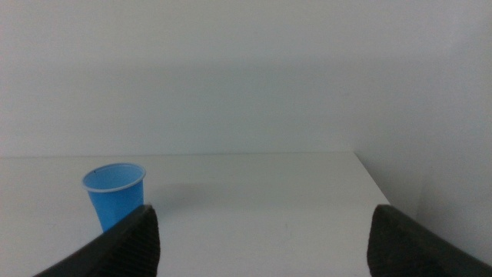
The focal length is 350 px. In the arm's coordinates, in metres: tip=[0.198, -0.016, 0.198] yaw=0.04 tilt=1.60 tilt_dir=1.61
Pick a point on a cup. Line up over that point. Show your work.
Cup: pixel (113, 181)
Where the gripper would land: below the picture
Error right in the picture: about -0.180 m
Error up in the picture: about 0.299 m
Picture right, in the arm's axes = (cos(yaw), sin(yaw)) = (cos(0.04), sin(0.04)) = (0.999, 0.040)
Picture up, in the arm's axes = (-sin(yaw), cos(yaw)) = (-0.040, 0.999)
Move = error right * picture right + error up * picture up = -0.180 * (0.999, 0.040) + 0.299 * (-0.040, 0.999) = (-0.192, 0.292) m
Target = tip + move = (0.198, -0.016) + (-0.192, 0.292) = (0.006, 0.276) m
Distance to move = sqrt((-0.192)^2 + 0.292^2) = 0.349 m
Lined up before the move (within 0.02 m)? 0.349 >= 0.02, so no
